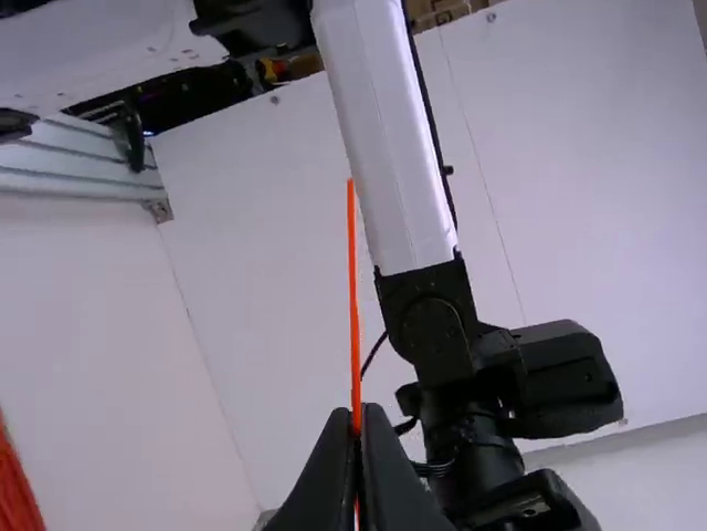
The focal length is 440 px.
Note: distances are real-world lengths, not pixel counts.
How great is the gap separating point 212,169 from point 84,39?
1.777 feet

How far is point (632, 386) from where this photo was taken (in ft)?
2.470

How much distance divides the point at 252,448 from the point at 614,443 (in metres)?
0.677

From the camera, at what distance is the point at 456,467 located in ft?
0.795

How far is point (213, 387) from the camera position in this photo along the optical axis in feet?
2.808

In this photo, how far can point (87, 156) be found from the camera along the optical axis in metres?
0.645

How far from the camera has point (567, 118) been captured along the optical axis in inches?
28.25

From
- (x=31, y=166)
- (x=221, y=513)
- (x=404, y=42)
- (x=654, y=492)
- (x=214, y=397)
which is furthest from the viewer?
(x=214, y=397)

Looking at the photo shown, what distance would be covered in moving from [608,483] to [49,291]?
2.869 ft

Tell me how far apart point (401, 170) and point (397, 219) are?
2.9 cm

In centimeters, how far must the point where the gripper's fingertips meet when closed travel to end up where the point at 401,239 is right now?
17.7

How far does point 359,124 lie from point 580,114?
615 mm

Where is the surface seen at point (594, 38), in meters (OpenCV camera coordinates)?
(0.391, -0.379, 0.699)

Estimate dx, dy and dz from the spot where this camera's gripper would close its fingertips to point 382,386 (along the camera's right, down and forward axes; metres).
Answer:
(0.052, 0.184, 0.724)

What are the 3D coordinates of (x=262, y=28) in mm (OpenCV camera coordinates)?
(-61, -160, 285)

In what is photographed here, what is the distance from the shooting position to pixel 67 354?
55.3 centimetres

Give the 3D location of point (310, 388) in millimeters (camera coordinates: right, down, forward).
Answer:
(-85, 227, 834)

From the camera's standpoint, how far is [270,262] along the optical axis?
31.93 inches

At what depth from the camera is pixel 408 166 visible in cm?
25.6

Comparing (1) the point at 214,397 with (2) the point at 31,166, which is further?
(1) the point at 214,397

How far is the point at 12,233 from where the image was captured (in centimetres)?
52.6

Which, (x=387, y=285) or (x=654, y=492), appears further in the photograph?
(x=654, y=492)

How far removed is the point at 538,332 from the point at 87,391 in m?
0.563

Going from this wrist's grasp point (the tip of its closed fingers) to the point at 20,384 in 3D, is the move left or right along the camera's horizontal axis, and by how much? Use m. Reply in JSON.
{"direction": "left", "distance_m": 0.377}

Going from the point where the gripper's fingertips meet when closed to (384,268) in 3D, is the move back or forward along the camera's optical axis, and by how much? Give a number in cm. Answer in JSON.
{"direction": "forward", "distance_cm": 16.9}

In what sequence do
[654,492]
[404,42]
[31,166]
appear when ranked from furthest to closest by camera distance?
[654,492] > [31,166] > [404,42]

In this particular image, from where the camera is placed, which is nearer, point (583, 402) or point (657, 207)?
point (583, 402)
